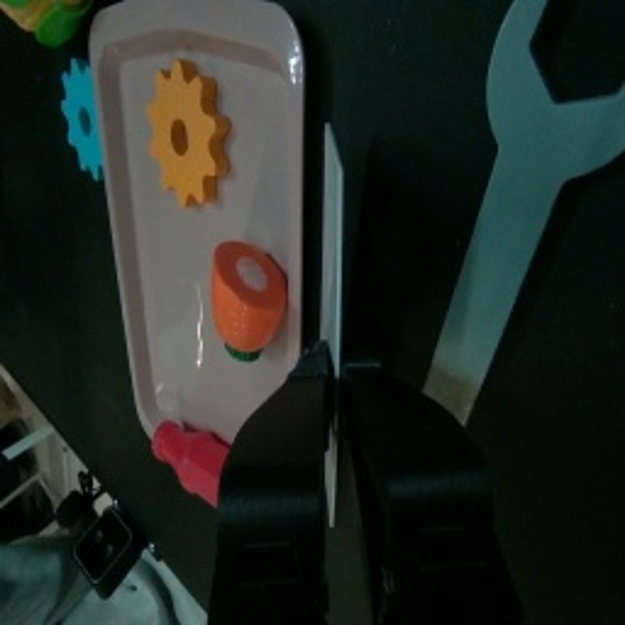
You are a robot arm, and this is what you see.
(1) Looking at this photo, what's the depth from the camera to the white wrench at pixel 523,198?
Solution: 11.5 cm.
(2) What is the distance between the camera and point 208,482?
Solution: 22.2 cm.
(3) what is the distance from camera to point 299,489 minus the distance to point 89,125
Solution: -15.4 cm.
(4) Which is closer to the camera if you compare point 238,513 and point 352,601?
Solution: Point 238,513.
